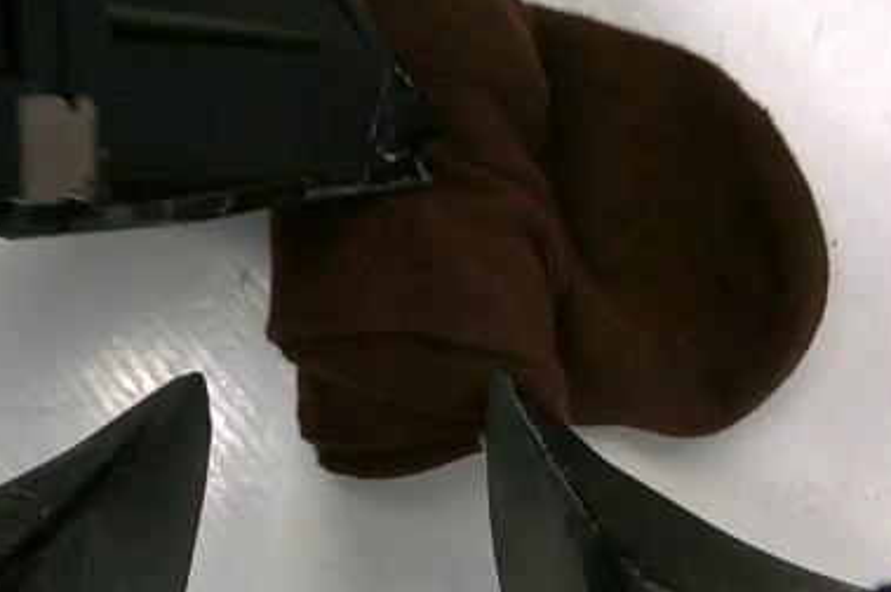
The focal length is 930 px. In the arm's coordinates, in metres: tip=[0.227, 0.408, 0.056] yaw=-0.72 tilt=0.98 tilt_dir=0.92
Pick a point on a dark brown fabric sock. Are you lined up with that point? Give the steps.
Dark brown fabric sock: at (617, 247)
Spot straight below the gripper: (351, 402)
Error right in the picture ≈ 0.048 m
Error up in the picture ≈ 0.029 m
Picture right, in the arm's axes = (cos(yaw), sin(yaw)) = (cos(-0.72), sin(-0.72)) = (0.752, -0.659)
Picture up, in the arm's axes = (-sin(yaw), cos(yaw)) = (0.659, 0.752)
Move = error right · picture right + error up · picture up = 0.048 · (0.752, -0.659) + 0.029 · (0.659, 0.752) = (0.055, -0.010) m
Goal = tip + move = (0.227, 0.408) + (0.055, -0.010) = (0.282, 0.398) m
Distance to move = √(0.055² + (-0.010)²) = 0.056 m
Lined up (within 0.02 m)? 0.056 ≥ 0.02, so no
